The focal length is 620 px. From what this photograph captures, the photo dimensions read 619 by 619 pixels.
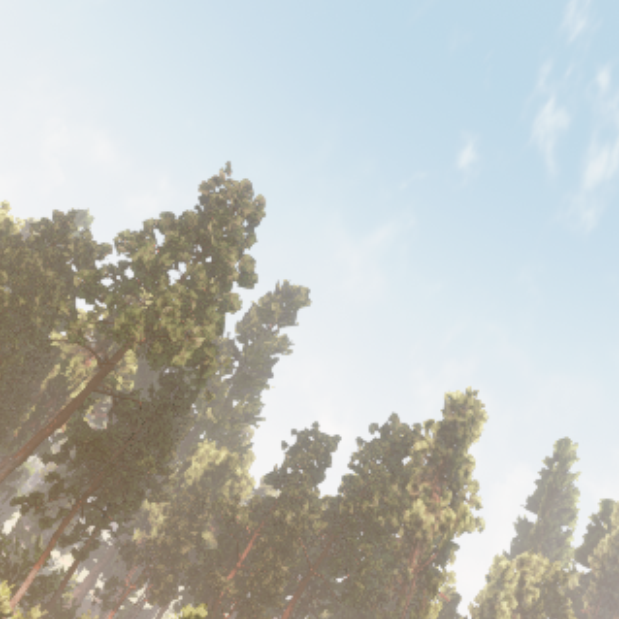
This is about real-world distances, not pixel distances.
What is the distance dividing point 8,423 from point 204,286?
2492cm

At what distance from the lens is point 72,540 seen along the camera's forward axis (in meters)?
68.2

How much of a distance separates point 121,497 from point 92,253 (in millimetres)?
28633

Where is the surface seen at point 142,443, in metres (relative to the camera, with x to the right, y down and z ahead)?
(-17.75, 14.44, 72.85)

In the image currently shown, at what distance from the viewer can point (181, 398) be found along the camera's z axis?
7527cm

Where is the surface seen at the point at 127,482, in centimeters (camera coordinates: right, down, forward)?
(-1861, 1793, 7028)

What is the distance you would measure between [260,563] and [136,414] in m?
22.4

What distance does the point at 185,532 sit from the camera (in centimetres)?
7858

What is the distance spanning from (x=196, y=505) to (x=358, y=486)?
20.1m

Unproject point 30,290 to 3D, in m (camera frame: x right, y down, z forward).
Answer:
(-29.99, -2.49, 73.18)

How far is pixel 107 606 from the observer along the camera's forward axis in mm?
77249

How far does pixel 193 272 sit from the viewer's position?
72.2 m

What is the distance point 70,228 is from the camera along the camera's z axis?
78.8 m

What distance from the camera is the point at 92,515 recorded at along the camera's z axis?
7069 cm

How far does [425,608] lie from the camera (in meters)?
79.7

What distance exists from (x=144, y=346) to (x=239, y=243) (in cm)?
1703

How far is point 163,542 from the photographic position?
78014mm
